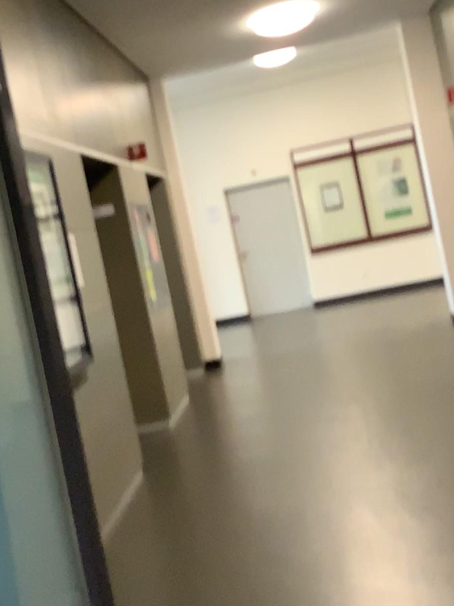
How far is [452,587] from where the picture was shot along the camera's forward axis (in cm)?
301

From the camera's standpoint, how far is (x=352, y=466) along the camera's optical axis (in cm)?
450

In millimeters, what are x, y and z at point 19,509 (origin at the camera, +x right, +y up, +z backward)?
(-517, -512, -2057)

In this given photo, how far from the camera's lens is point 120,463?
465 cm

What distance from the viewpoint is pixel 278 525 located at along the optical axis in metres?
3.89

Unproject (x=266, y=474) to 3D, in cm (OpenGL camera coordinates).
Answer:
(22, -96, -466)

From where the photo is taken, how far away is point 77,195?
472 centimetres

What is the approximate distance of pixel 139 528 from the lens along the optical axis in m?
4.19

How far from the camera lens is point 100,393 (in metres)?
4.53

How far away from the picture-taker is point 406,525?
11.9 ft

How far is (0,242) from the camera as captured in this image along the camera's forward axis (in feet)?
6.66

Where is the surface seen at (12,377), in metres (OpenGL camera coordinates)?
(-0.53, -0.18, -2.00)
